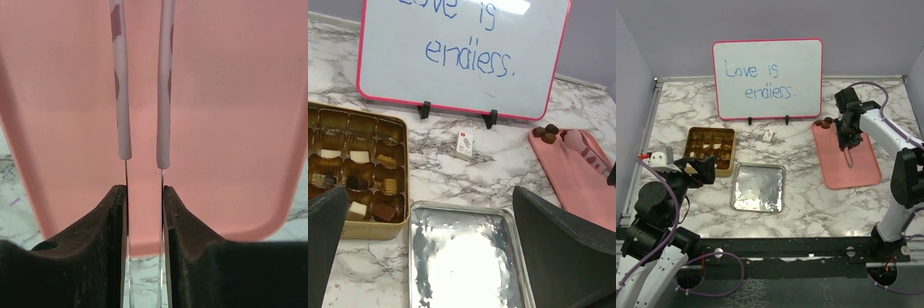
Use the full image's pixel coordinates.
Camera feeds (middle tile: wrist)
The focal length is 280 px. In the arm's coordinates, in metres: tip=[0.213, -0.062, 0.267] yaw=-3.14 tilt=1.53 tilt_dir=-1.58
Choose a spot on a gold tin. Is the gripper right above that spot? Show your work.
Gold tin: at (361, 229)
Spot straight below the gripper: (362, 293)
Offset right in the picture ≈ -0.018 m
Offset up in the picture ≈ 0.065 m
Picture right, in the arm's axes = (cos(yaw), sin(yaw)) = (cos(-3.14), sin(-3.14)) = (-1.000, -0.002)
Picture up, in the arm's axes = (-sin(yaw), cos(yaw)) = (0.002, -1.000)
Move = offset right × picture right + offset up × picture up = -0.018 × (-1.000, -0.002) + 0.065 × (0.002, -1.000) = (0.018, -0.065) m
Goal = tip + move = (0.213, -0.062) + (0.018, -0.065) = (0.231, -0.127) m
Distance to move = √(0.018² + (-0.065)²) = 0.067 m
Lined up (within 0.02 m)? 0.067 ≥ 0.02, so no
